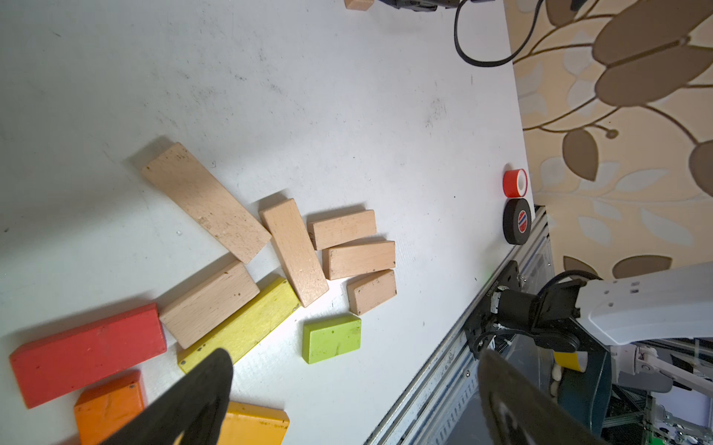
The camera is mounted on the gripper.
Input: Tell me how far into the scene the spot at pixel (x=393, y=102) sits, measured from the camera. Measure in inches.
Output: around 11.8in
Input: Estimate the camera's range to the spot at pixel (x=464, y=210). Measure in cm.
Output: around 39.7cm
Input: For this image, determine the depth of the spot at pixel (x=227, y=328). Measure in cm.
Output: around 18.6cm
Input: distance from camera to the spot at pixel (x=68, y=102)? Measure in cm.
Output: around 14.5cm
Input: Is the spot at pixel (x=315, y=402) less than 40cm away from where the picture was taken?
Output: yes
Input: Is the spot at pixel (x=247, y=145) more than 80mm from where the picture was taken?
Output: yes
